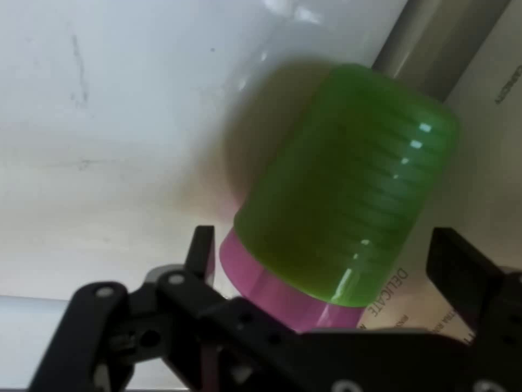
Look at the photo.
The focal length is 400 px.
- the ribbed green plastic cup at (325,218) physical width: 2.4 in
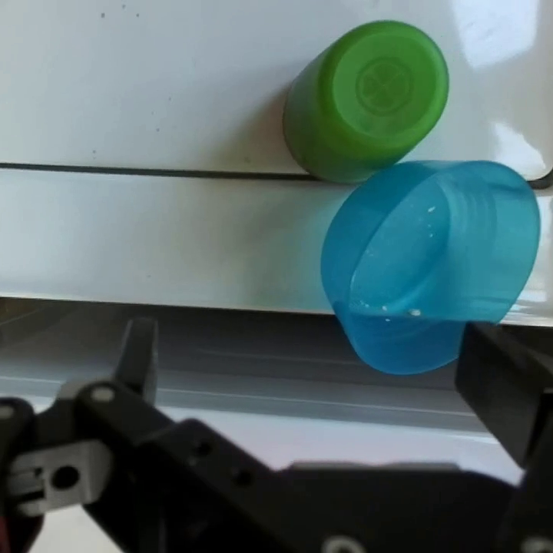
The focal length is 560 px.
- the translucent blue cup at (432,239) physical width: 4.6 in
